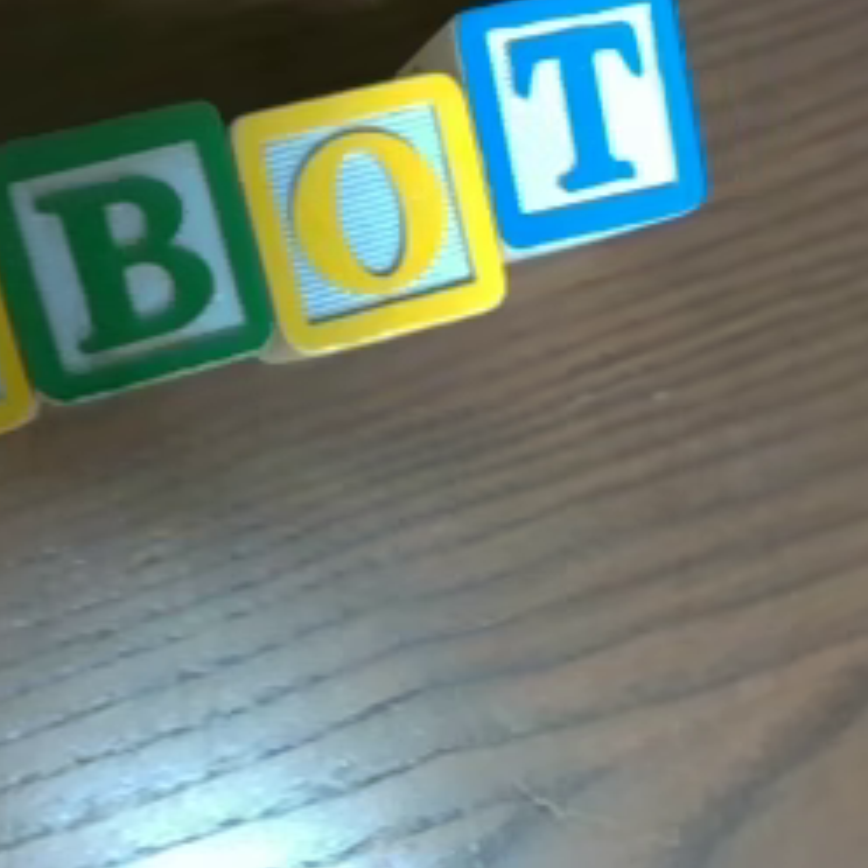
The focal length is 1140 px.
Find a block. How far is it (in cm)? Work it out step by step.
Position in the image: (113, 208)
Endpoints: (89, 126), (158, 375)
Size in the image = √((158 − 89)² + (375 − 126)²) = 258 px
Actual size ≈ 2.9 cm
Depth = focal length × actual size ÷ size in the image = 1140 × 2.9 ÷ 258 = 12.8 cm
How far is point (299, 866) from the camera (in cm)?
18.3
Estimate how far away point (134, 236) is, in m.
0.134
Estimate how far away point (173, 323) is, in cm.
13.6
